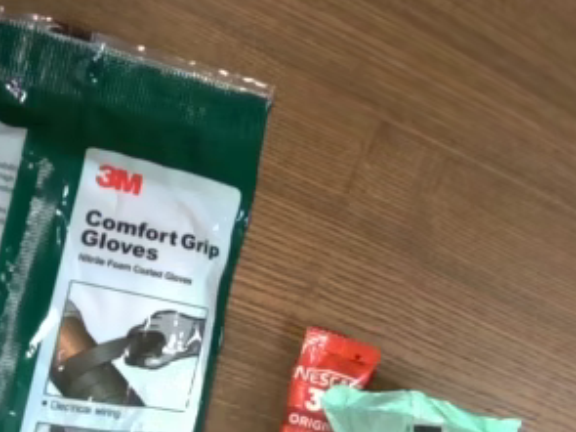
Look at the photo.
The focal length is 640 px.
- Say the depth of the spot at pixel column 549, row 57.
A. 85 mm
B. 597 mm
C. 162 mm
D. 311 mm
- D
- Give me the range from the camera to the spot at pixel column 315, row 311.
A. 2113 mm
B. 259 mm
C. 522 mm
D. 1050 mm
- B
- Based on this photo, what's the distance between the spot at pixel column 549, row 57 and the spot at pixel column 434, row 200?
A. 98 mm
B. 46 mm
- A
